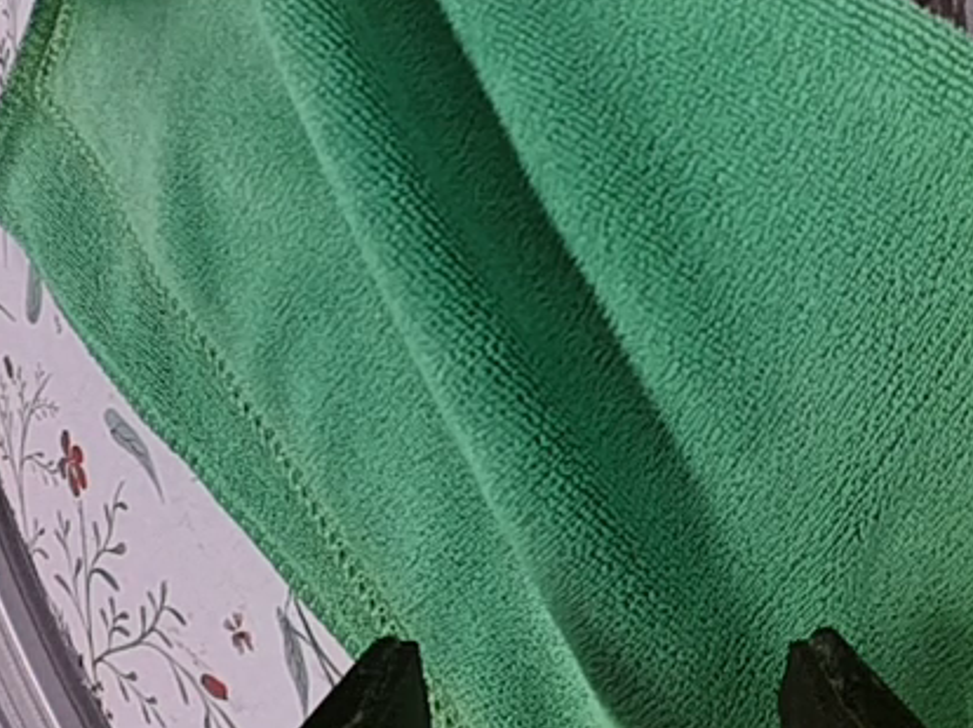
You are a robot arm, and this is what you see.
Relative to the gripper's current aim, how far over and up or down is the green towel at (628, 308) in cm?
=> Right by 0.4 cm and up by 3.3 cm.
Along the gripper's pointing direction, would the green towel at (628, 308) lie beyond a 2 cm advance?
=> Yes.
